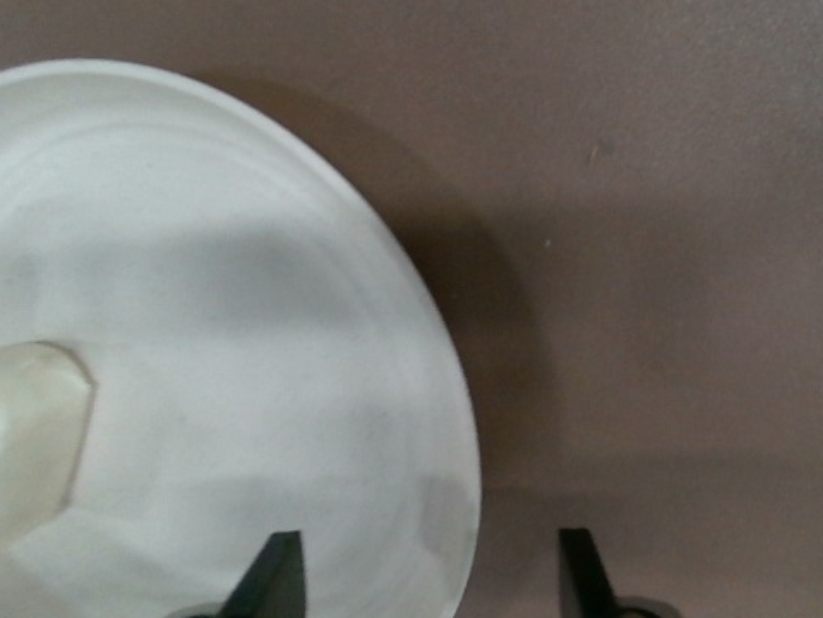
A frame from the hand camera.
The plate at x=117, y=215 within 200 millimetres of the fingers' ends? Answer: yes
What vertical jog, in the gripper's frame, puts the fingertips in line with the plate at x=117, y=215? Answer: up 85 millimetres
